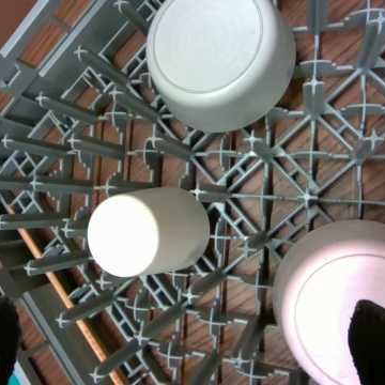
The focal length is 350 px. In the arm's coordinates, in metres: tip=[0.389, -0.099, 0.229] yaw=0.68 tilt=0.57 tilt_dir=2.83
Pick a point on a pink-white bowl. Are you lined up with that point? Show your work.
Pink-white bowl: pixel (363, 276)
Spot straight below the gripper: (268, 242)
Error right in the picture ≈ 0.063 m
Error up in the picture ≈ -0.010 m
Picture right, in the arm's axes = (cos(yaw), sin(yaw)) = (cos(0.68), sin(0.68)) = (0.778, 0.629)
Picture up, in the arm's axes = (-sin(yaw), cos(yaw)) = (-0.629, 0.778)
Move = error right × picture right + error up × picture up = 0.063 × (0.778, 0.629) + (-0.010) × (-0.629, 0.778) = (0.055, 0.032) m
Target = tip + move = (0.389, -0.099) + (0.055, 0.032) = (0.444, -0.067) m
Length of the move = √(0.055² + 0.032²) = 0.064 m
Lined up (within 0.02 m)? 0.064 ≥ 0.02, so no
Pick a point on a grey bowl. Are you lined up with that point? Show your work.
Grey bowl: pixel (217, 59)
Spot straight below the gripper: (268, 242)
Error right in the picture ≈ -0.025 m
Error up in the picture ≈ 0.133 m
Picture right, in the arm's axes = (cos(yaw), sin(yaw)) = (cos(0.68), sin(0.68)) = (0.778, 0.629)
Picture up, in the arm's axes = (-sin(yaw), cos(yaw)) = (-0.629, 0.778)
Move = error right × picture right + error up × picture up = -0.025 × (0.778, 0.629) + 0.133 × (-0.629, 0.778) = (-0.103, 0.088) m
Target = tip + move = (0.389, -0.099) + (-0.103, 0.088) = (0.286, -0.011) m
Length of the move = √((-0.103)² + 0.088²) = 0.135 m
Lined up (within 0.02 m)? 0.135 ≥ 0.02, so no
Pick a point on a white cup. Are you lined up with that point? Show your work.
White cup: pixel (149, 231)
Spot straight below the gripper: (268, 242)
Error right in the picture ≈ -0.067 m
Error up in the picture ≈ 0.014 m
Picture right, in the arm's axes = (cos(yaw), sin(yaw)) = (cos(0.68), sin(0.68)) = (0.778, 0.629)
Picture up, in the arm's axes = (-sin(yaw), cos(yaw)) = (-0.629, 0.778)
Move = error right × picture right + error up × picture up = -0.067 × (0.778, 0.629) + 0.014 × (-0.629, 0.778) = (-0.061, -0.031) m
Target = tip + move = (0.389, -0.099) + (-0.061, -0.031) = (0.328, -0.130) m
Length of the move = √((-0.061)² + (-0.031)²) = 0.068 m
Lined up (within 0.02 m)? 0.068 ≥ 0.02, so no
